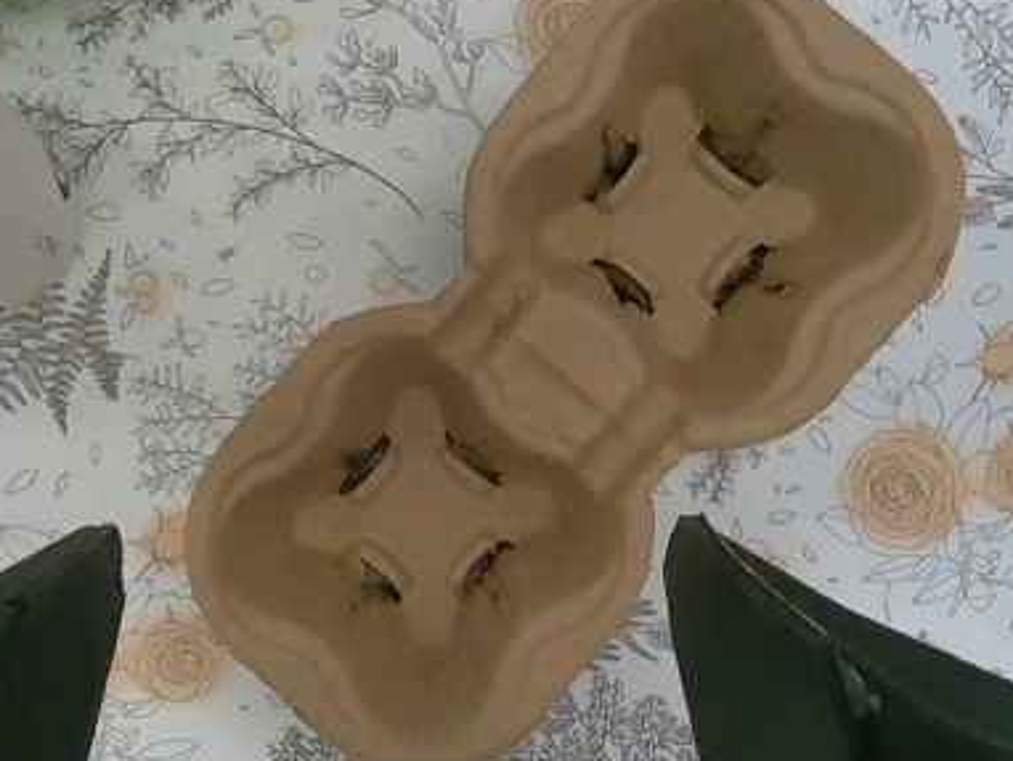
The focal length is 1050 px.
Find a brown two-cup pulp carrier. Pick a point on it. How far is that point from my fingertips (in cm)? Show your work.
Where the fingertips would meet: at (394, 551), depth ≈ 14.9 cm
Brown two-cup pulp carrier: at (576, 353), depth ≈ 25.4 cm
Ahead = object depth - fingertip depth = 25.4 - 14.9 = 10.5 cm
Right of the fingertips ≈ 4.3 cm
Down from the fingertips ≈ -3.5 cm
Straight-line distance = √(ahead² + right² + down²) = √(10.5² + 4.3² + (-3.5)²) = 11.9 cm
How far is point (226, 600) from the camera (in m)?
0.264
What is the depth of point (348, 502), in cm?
30.1
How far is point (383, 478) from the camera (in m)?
0.300
